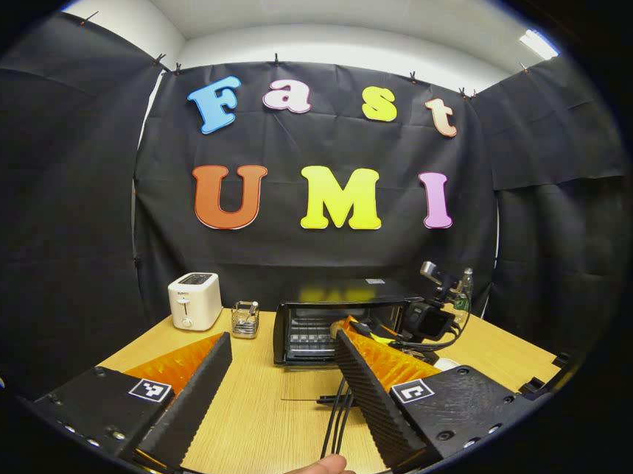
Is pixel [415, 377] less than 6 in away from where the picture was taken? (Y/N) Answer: Y
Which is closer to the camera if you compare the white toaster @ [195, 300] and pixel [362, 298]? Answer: pixel [362, 298]
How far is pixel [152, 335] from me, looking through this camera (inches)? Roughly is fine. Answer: 19 in
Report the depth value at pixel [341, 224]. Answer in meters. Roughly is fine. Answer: 0.91 m
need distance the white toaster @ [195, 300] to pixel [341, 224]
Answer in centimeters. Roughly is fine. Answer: 61 cm
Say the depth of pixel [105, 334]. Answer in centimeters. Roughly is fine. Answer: 57 cm
